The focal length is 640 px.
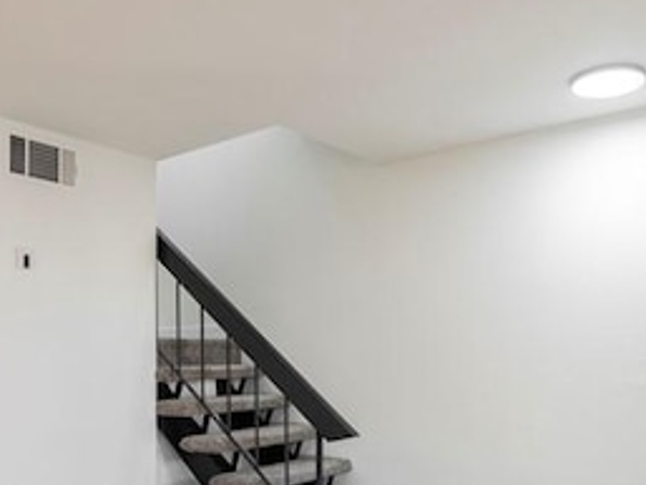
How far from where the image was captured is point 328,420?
313cm

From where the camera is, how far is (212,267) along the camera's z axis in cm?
490

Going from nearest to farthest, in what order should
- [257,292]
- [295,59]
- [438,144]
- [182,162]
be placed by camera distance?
[295,59] < [438,144] < [257,292] < [182,162]

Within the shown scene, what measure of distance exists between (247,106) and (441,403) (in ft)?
6.28

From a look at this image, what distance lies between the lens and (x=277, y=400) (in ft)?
13.7

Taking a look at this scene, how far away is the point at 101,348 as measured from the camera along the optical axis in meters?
3.54

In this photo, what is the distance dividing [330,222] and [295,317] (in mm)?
677

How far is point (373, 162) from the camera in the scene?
4.05 m

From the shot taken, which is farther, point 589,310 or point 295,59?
point 589,310

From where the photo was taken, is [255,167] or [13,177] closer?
[13,177]

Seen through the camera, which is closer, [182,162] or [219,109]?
[219,109]

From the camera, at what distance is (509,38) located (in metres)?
2.47

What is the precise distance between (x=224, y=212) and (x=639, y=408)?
3.13m

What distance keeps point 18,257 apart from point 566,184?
2769 mm

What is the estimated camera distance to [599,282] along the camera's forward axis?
311cm

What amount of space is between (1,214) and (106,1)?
145cm

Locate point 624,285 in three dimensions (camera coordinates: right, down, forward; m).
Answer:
(1.44, 0.23, 3.03)

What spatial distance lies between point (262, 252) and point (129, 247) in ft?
3.43

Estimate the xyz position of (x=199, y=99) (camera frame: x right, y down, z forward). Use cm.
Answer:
(-55, -61, 304)

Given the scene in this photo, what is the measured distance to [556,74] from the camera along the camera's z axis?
2.75 meters

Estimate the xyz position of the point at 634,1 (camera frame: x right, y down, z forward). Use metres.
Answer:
(1.01, -0.75, 2.22)

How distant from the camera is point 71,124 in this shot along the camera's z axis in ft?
11.2

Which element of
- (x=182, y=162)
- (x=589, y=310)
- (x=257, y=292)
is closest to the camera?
(x=589, y=310)
